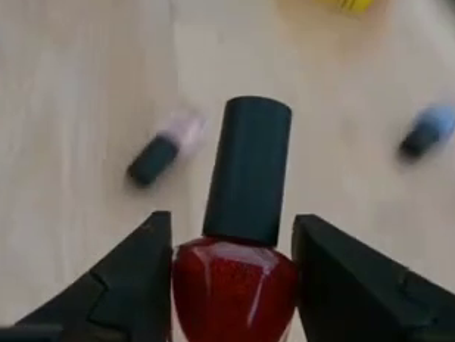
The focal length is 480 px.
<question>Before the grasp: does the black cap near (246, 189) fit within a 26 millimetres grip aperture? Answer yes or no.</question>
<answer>yes</answer>
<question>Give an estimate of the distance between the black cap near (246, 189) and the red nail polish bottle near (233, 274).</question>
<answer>18 millimetres</answer>
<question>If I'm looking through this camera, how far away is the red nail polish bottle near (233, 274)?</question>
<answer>88 millimetres</answer>
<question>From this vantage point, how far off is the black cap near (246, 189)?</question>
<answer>96 millimetres</answer>
